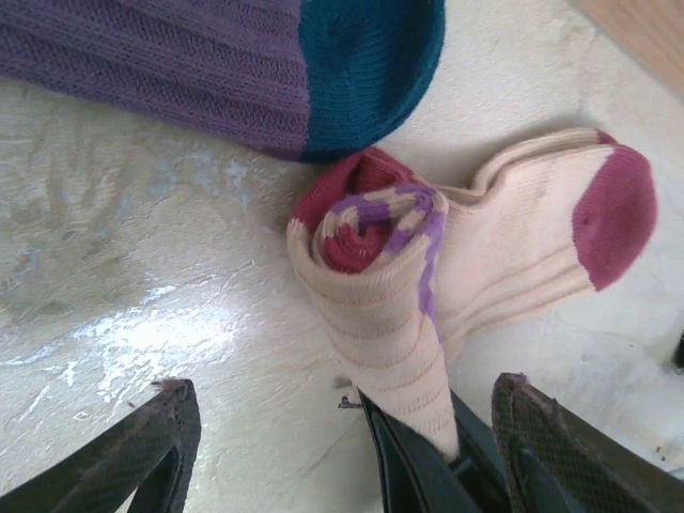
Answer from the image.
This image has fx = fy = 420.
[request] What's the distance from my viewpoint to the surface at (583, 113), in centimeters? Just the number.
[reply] 19.7
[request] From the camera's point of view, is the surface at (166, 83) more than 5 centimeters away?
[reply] Yep
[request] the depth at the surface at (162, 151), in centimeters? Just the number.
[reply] 11.2
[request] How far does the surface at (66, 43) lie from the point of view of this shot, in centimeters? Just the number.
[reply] 8.8
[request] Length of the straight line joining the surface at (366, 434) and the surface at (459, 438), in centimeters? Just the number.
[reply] 5.7
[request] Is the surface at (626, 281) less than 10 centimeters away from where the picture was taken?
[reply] Nope
